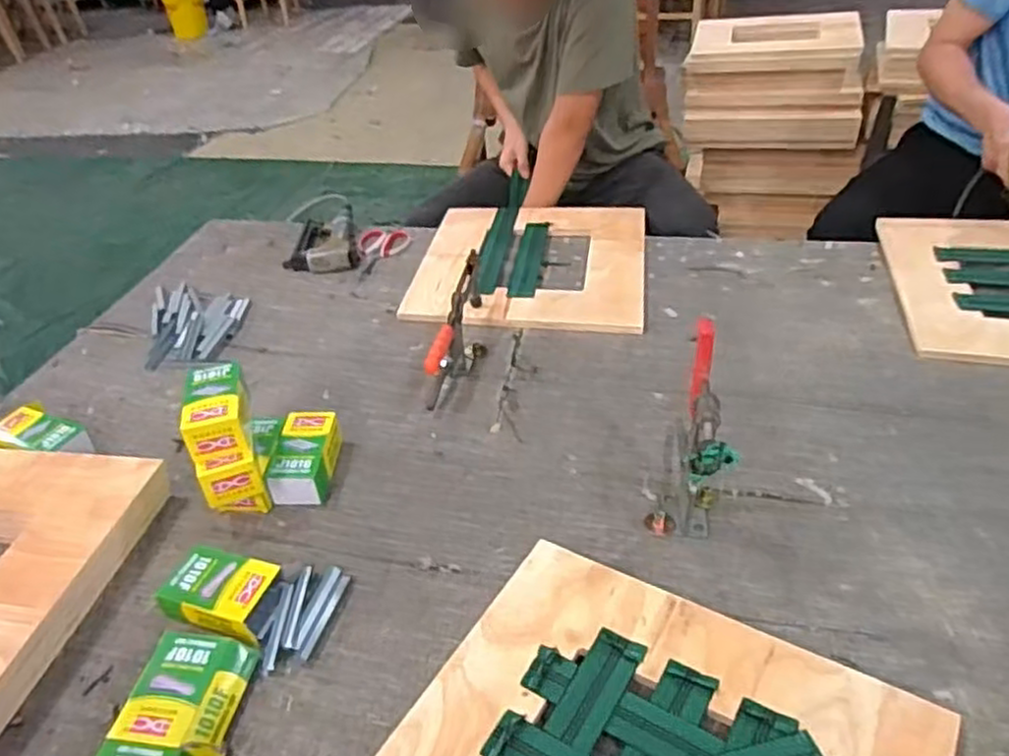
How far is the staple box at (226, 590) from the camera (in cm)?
77.7
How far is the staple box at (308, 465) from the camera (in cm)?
92.0
